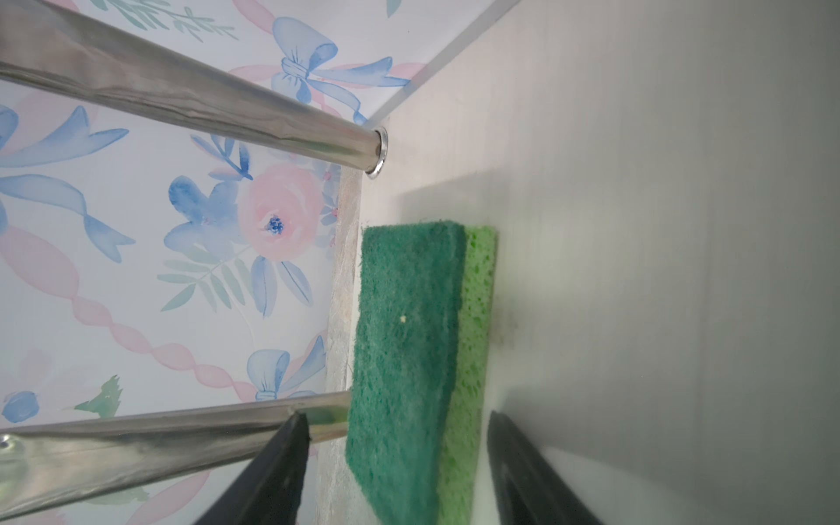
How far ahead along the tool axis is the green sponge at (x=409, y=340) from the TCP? about 26mm
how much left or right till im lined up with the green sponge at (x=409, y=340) 6mm right
